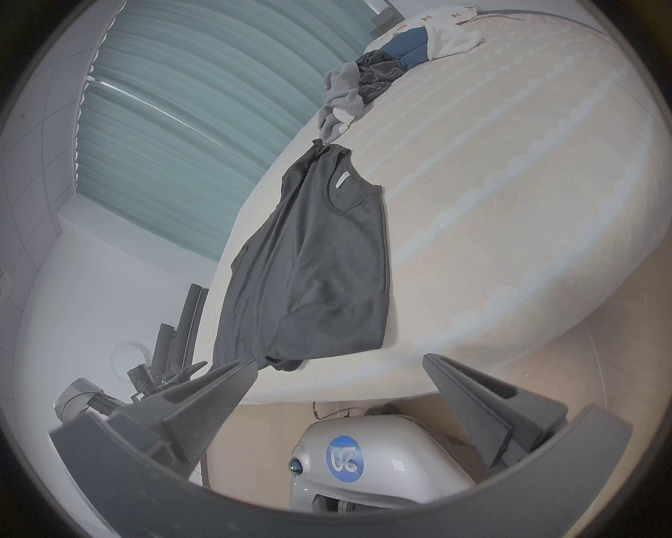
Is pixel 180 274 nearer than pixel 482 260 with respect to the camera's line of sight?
No

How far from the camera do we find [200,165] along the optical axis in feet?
4.472

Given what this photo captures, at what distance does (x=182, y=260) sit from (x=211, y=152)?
1.567 metres

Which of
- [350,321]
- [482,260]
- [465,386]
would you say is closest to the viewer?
[465,386]

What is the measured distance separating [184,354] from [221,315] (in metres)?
1.915

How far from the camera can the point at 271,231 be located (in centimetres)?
42.9

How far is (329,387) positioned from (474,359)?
14.1 centimetres

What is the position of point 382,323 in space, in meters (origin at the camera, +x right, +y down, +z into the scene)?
(0.036, 0.041, 0.132)

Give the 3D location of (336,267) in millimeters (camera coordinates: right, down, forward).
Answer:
(1, -2, 199)

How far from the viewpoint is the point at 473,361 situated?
0.103 metres

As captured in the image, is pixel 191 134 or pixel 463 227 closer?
pixel 463 227

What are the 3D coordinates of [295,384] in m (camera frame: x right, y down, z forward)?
(-0.049, 0.141, 0.198)

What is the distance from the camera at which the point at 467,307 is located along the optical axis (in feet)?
0.341

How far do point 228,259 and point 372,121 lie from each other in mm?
857

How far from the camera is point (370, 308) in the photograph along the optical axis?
14.6 cm

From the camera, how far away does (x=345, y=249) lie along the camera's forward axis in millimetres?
202

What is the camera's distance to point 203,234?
202.6cm

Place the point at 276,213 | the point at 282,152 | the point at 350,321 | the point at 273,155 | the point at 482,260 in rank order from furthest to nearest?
the point at 273,155 → the point at 282,152 → the point at 276,213 → the point at 350,321 → the point at 482,260

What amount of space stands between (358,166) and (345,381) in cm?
29.6

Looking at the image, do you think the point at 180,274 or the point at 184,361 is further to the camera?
the point at 180,274

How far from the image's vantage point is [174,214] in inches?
66.85

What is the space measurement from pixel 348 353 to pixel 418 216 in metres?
0.135

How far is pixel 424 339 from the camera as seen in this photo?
120 mm
